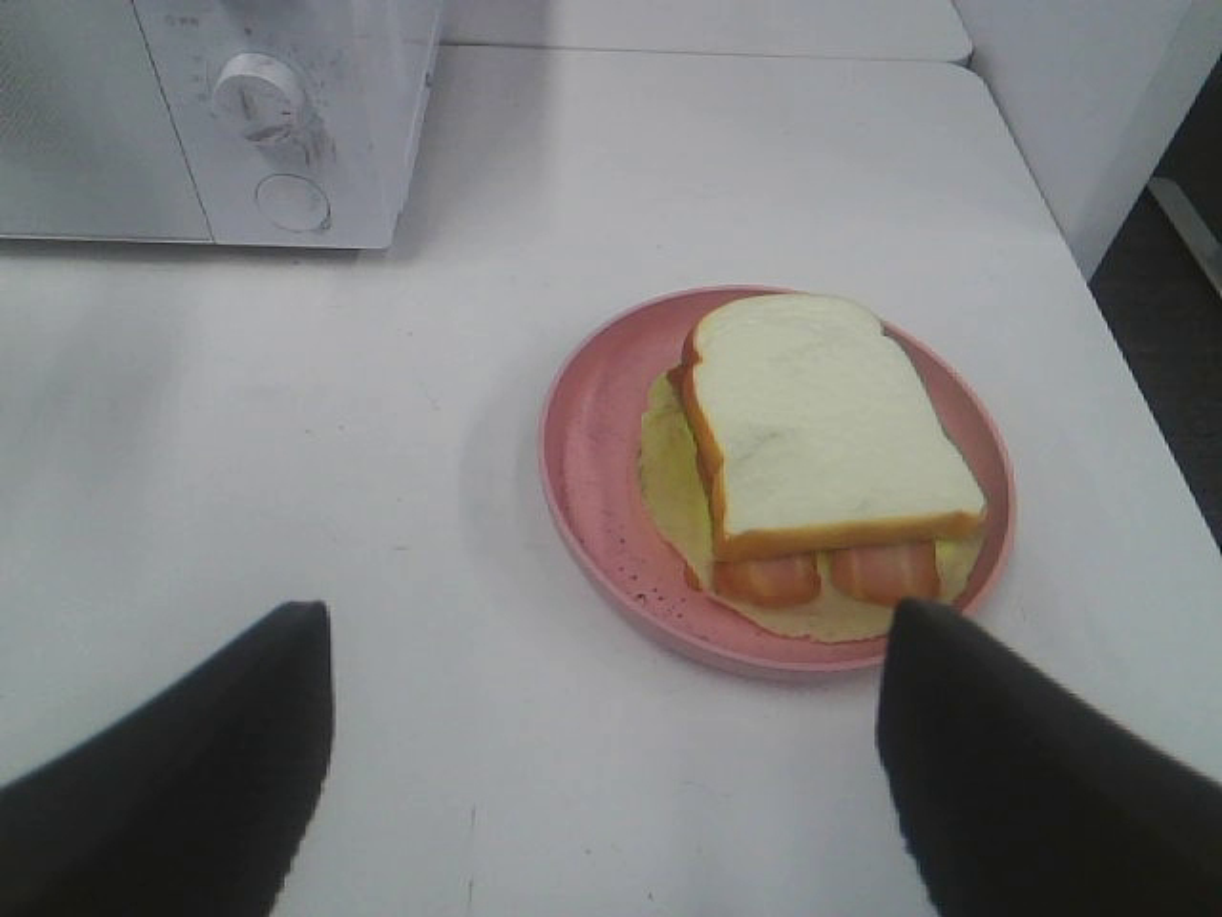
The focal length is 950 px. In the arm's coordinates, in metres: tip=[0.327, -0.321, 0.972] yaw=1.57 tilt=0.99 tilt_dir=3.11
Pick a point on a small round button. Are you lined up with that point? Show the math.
Small round button: pixel (291, 201)
Going straight down, the gripper lands: below the picture
Error right in the picture ≈ -0.145 m
Error up in the picture ≈ 0.333 m
Picture right, in the arm's axes = (cos(yaw), sin(yaw)) = (cos(1.57), sin(1.57)) = (0.001, 1.000)
Picture up, in the arm's axes = (-sin(yaw), cos(yaw)) = (-1.000, 0.001)
Move = error right × picture right + error up × picture up = -0.145 × (0.001, 1.000) + 0.333 × (-1.000, 0.001) = (-0.333, -0.145) m
Target = tip + move = (0.327, -0.321) + (-0.333, -0.145) = (-0.006, -0.466) m
Distance to move = √((-0.333)² + (-0.145)²) = 0.363 m
Lined up (within 0.02 m)? 0.363 ≥ 0.02, so no
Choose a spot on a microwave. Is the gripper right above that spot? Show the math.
Microwave: pixel (218, 123)
Going straight down, the gripper lands: below the picture
Error right in the picture ≈ -0.170 m
Error up in the picture ≈ 0.336 m
Picture right, in the arm's axes = (cos(yaw), sin(yaw)) = (cos(1.57), sin(1.57)) = (0.001, 1.000)
Picture up, in the arm's axes = (-sin(yaw), cos(yaw)) = (-1.000, 0.001)
Move = error right × picture right + error up × picture up = -0.170 × (0.001, 1.000) + 0.336 × (-1.000, 0.001) = (-0.336, -0.170) m
Target = tip + move = (0.327, -0.321) + (-0.336, -0.170) = (-0.009, -0.491) m
Distance to move = √((-0.336)² + (-0.170)²) = 0.377 m
Lined up (within 0.02 m)? 0.377 ≥ 0.02, so no
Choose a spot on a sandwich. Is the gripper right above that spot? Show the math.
Sandwich: pixel (812, 495)
Going straight down, the gripper lands: below the picture
Error right in the picture ≈ 0.094 m
Error up in the picture ≈ 0.150 m
Picture right, in the arm's axes = (cos(yaw), sin(yaw)) = (cos(1.57), sin(1.57)) = (0.001, 1.000)
Picture up, in the arm's axes = (-sin(yaw), cos(yaw)) = (-1.000, 0.001)
Move = error right × picture right + error up × picture up = 0.094 × (0.001, 1.000) + 0.150 × (-1.000, 0.001) = (-0.150, 0.094) m
Target = tip + move = (0.327, -0.321) + (-0.150, 0.094) = (0.177, -0.227) m
Distance to move = √((-0.150)² + 0.094²) = 0.177 m
Lined up (within 0.02 m)? 0.177 ≥ 0.02, so no
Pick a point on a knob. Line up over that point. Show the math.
Knob: pixel (260, 100)
Going straight down, the gripper lands: below the picture
Error right in the picture ≈ -0.142 m
Error up in the picture ≈ 0.322 m
Picture right, in the arm's axes = (cos(yaw), sin(yaw)) = (cos(1.57), sin(1.57)) = (0.001, 1.000)
Picture up, in the arm's axes = (-sin(yaw), cos(yaw)) = (-1.000, 0.001)
Move = error right × picture right + error up × picture up = -0.142 × (0.001, 1.000) + 0.322 × (-1.000, 0.001) = (-0.322, -0.142) m
Target = tip + move = (0.327, -0.321) + (-0.322, -0.142) = (0.005, -0.463) m
Distance to move = √((-0.322)² + (-0.142)²) = 0.352 m
Lined up before moving (within 0.02 m)? 0.352 ≥ 0.02, so no
